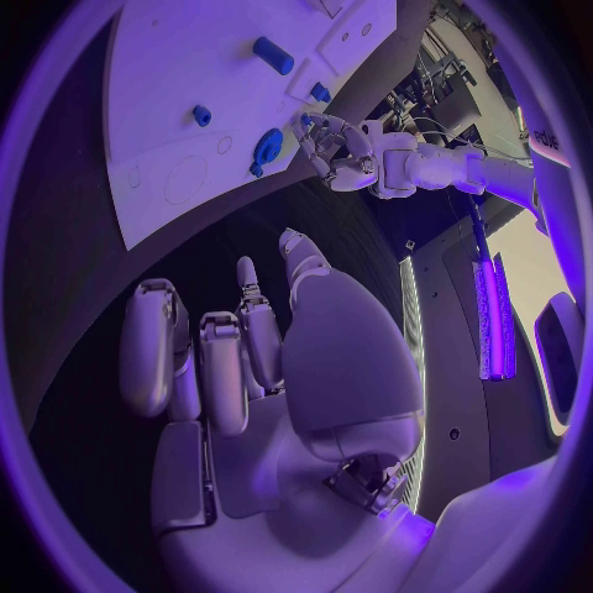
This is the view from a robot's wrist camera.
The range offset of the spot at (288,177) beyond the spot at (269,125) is 27 cm.
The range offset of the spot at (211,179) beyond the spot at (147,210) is 7 cm.
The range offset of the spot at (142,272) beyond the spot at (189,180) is 4 cm.
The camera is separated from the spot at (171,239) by 23 cm.
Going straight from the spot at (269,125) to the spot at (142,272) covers 28 cm.
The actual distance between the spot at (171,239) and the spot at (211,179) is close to 11 cm.
